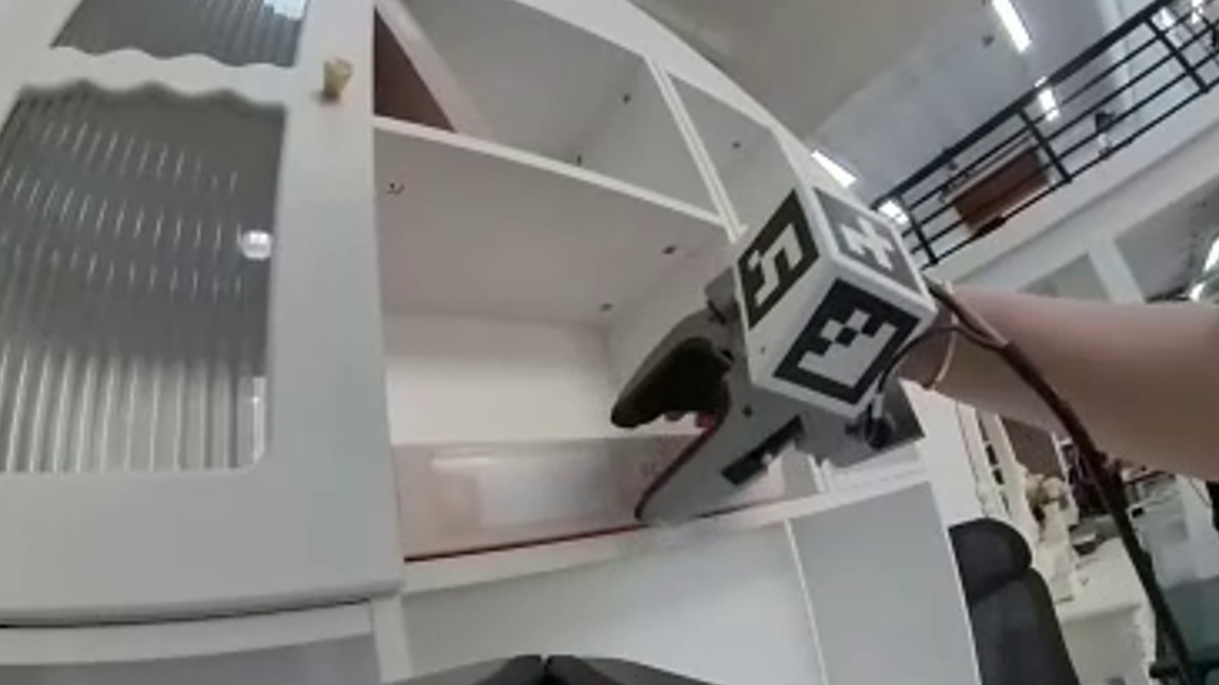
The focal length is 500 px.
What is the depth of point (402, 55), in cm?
39.6
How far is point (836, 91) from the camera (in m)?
3.73
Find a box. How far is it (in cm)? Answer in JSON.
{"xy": [492, 496], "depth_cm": 25.7}
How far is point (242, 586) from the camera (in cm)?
17.6
